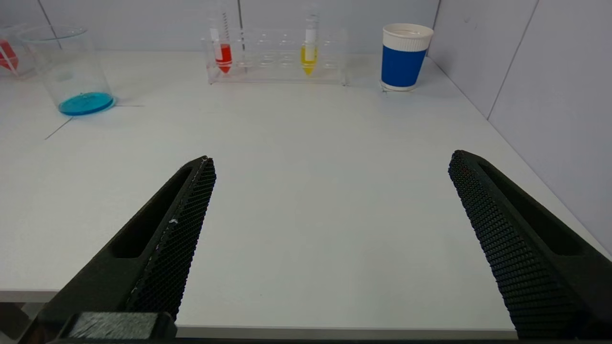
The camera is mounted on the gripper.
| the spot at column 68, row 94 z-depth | 42.0 centimetres. |
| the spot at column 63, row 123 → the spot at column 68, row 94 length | 4.1 centimetres. |
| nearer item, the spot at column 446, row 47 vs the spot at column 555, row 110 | The spot at column 555, row 110. |
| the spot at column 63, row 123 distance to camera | 42.0 centimetres. |
